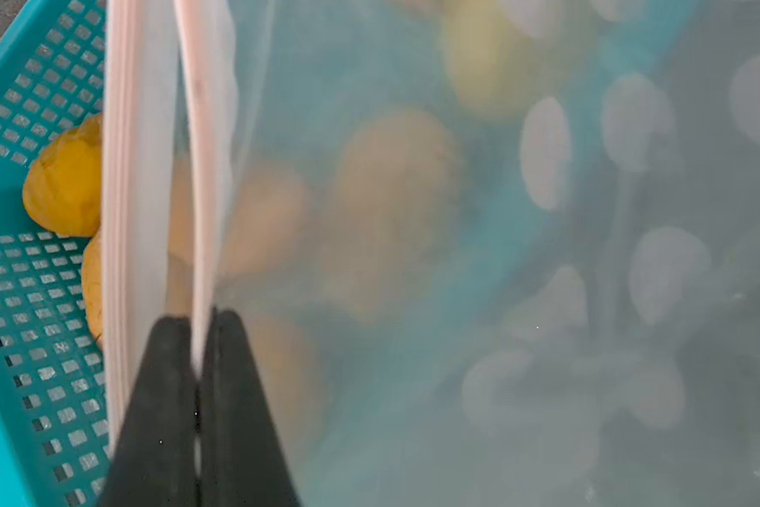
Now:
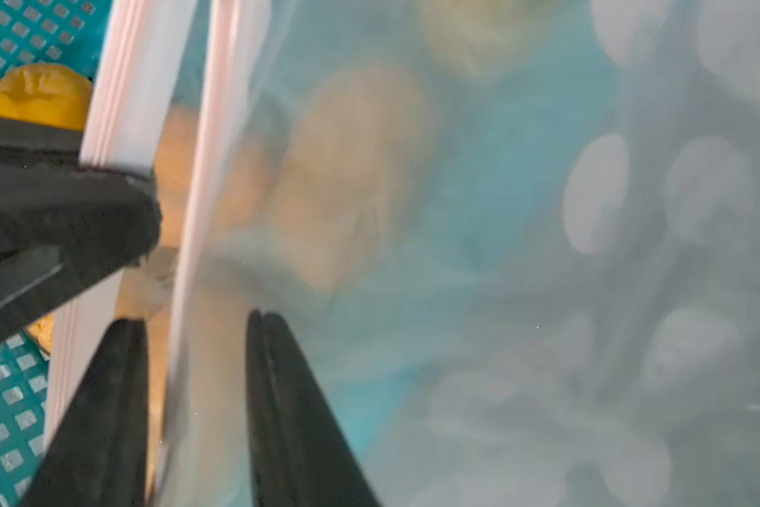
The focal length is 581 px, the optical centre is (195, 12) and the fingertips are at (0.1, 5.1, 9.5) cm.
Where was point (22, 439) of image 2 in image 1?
[87, 421]
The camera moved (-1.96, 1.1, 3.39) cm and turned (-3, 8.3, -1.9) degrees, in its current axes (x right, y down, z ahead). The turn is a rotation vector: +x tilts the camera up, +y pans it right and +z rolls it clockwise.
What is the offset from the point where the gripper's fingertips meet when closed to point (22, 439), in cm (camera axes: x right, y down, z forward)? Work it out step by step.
Match in image 1: (87, 421)
Lens distortion: small, but non-square pixels can throw off triangulation
Estimated depth ≈ 22.2 cm
Right of the camera ≈ -6.6 cm
Down from the camera ≈ 15.2 cm
From the fingertips = (right, down, depth) - fingertips = (-6.6, 15.2, 22.2) - (0.1, 5.1, 9.5) = (-6.7, 10.1, 12.7) cm
Between the fingers? no
